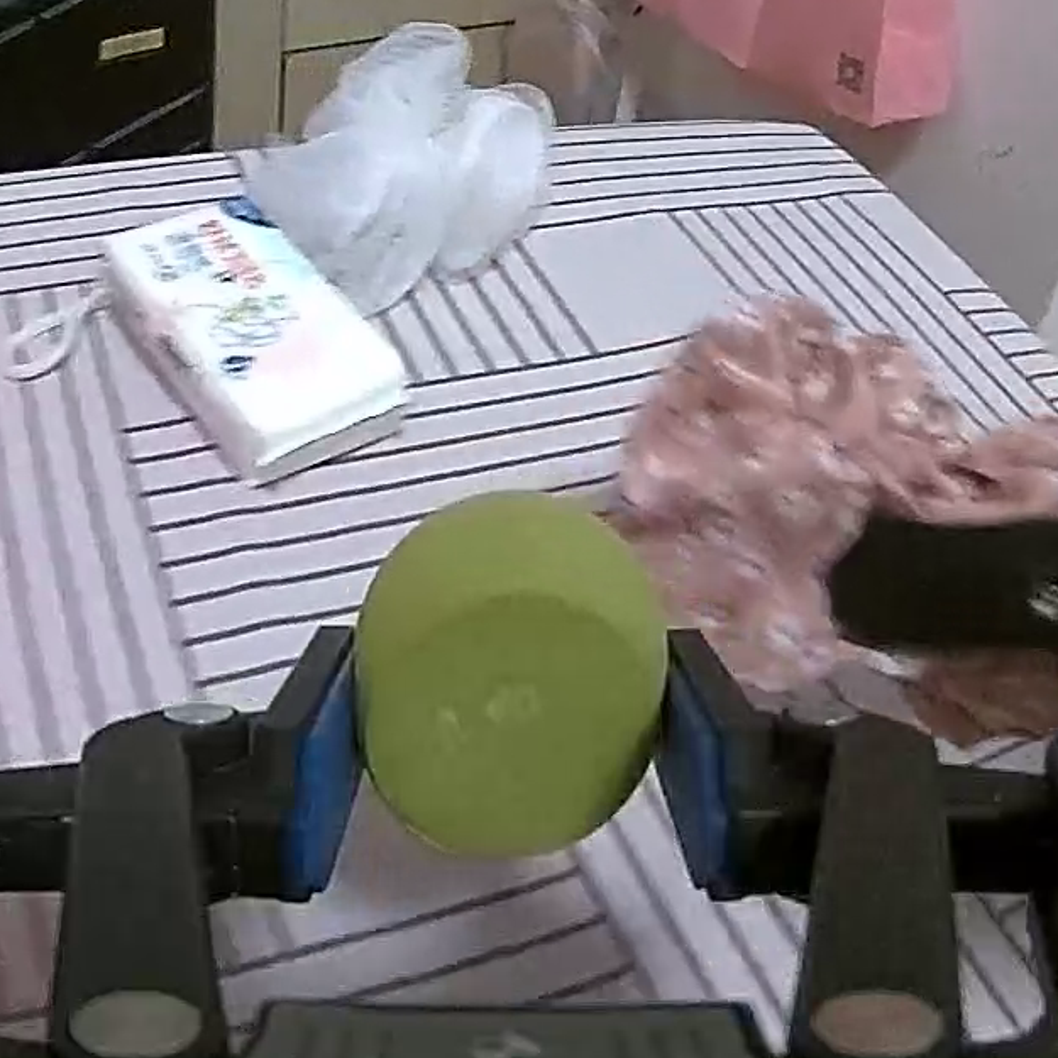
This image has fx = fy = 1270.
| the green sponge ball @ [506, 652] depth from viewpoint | 0.13 meters |
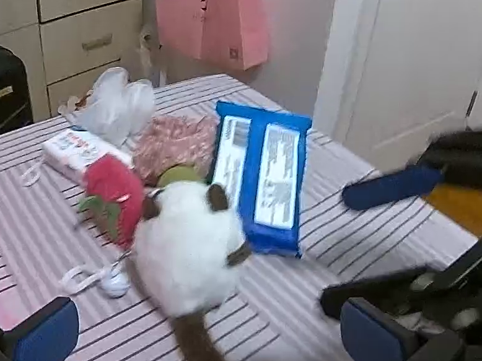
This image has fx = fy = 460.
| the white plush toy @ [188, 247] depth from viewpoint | 0.27 meters |
